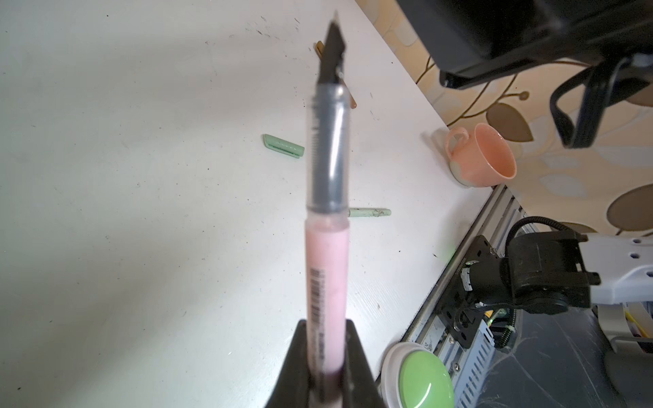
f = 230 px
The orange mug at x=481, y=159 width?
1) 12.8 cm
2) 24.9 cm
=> 1) 12.8 cm
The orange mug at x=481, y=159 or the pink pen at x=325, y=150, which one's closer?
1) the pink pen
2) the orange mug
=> 1) the pink pen
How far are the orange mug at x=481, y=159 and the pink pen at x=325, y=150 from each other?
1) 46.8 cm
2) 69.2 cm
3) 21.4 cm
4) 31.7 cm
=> 1) 46.8 cm
